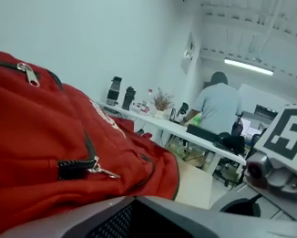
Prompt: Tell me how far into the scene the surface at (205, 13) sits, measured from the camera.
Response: 7.7 feet.

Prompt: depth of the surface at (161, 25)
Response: 5.4 feet.

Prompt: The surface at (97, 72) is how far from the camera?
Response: 3.5 feet.

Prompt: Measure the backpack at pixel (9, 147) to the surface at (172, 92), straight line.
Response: 6.9 feet.

